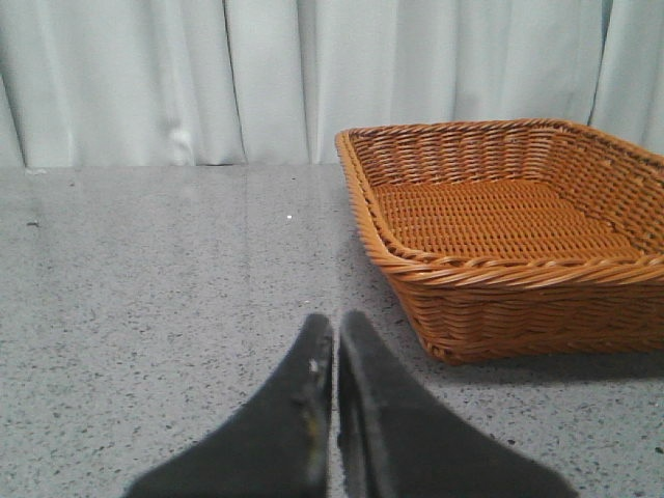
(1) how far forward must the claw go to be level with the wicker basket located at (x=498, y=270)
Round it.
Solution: 10 centimetres
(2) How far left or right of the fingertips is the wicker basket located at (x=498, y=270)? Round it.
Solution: 7 centimetres right
